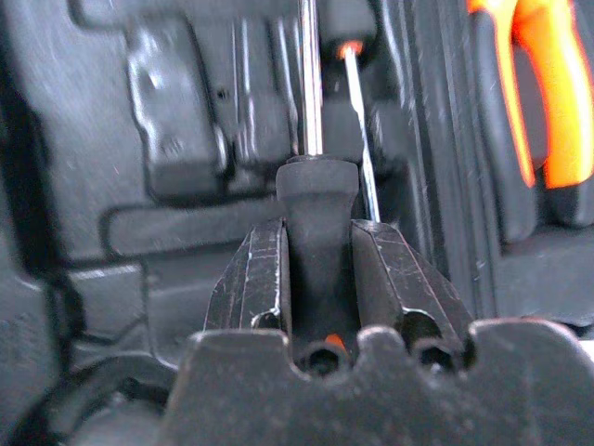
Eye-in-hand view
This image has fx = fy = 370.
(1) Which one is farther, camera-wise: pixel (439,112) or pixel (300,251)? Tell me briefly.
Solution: Farther: pixel (439,112)
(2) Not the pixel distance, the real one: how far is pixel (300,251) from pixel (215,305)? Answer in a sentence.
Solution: I get 2.7 cm.
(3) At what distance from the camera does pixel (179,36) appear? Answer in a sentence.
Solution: It's about 10.0 cm away.
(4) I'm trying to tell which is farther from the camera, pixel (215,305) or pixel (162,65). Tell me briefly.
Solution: Pixel (162,65), by depth.
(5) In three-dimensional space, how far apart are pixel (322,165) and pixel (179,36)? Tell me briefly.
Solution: Looks like 5.5 cm.
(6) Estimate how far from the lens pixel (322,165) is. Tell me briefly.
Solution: 8.6 cm.
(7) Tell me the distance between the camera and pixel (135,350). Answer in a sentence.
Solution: That's 9.3 cm.
